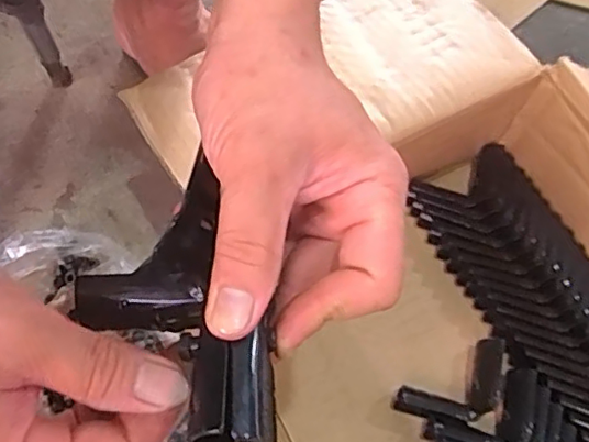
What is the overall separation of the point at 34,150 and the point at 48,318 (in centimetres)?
39.8

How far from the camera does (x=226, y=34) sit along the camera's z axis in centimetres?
25.7

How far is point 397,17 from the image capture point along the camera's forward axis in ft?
1.58

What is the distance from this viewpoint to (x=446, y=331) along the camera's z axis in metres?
0.53

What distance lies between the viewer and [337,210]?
0.859ft

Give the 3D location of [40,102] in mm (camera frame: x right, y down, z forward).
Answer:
(-242, -112, 588)

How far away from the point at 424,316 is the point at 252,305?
0.32 metres

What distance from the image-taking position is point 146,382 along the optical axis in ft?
0.77

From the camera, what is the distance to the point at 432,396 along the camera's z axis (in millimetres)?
484

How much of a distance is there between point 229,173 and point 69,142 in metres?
0.39

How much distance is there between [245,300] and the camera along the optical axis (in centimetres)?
23.4

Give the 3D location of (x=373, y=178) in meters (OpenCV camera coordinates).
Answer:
(0.029, -0.016, 0.255)

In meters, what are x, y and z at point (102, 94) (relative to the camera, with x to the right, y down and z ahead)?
(-0.182, -0.120, 0.594)

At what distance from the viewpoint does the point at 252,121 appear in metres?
0.24

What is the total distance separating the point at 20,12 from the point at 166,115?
0.542ft

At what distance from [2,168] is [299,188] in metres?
0.41

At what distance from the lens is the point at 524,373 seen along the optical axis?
49.1 centimetres

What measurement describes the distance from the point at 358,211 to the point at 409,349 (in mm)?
290
